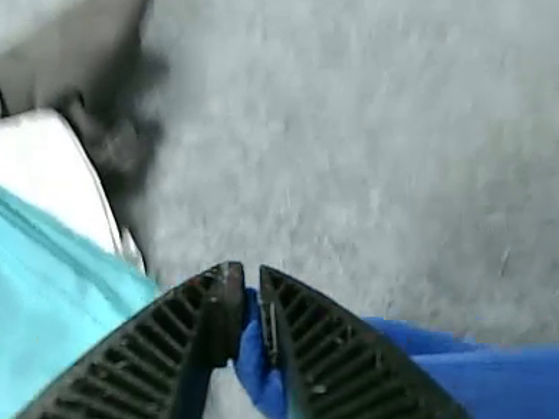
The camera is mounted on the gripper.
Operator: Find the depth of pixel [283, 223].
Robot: 34.7 cm
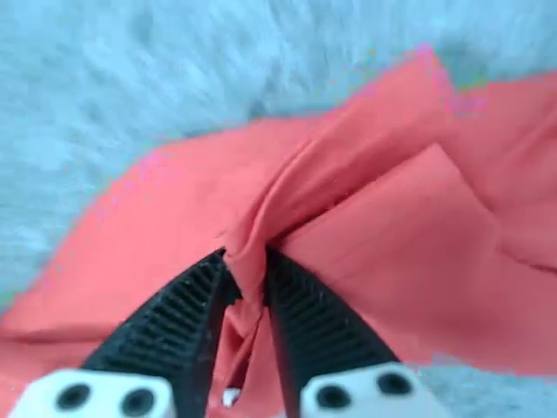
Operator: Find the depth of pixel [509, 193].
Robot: 13.8 cm
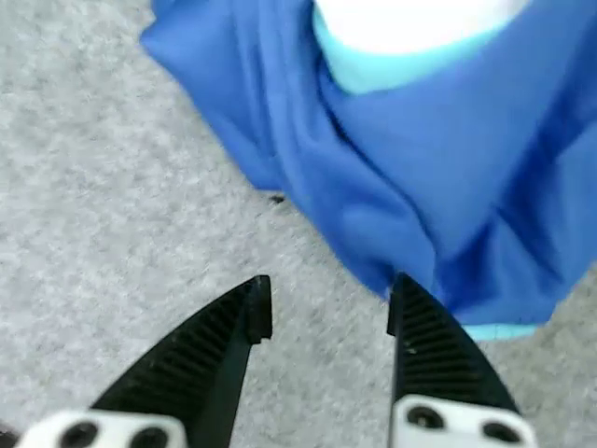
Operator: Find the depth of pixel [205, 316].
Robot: 10.9 cm
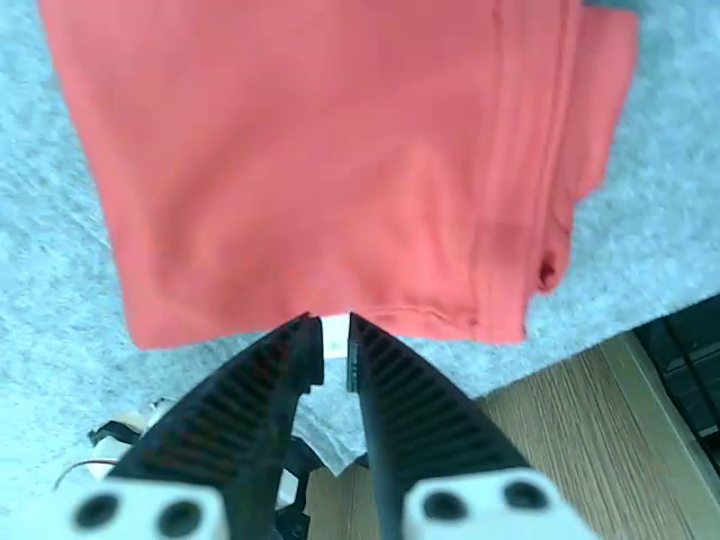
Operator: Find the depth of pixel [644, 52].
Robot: 15.0 cm
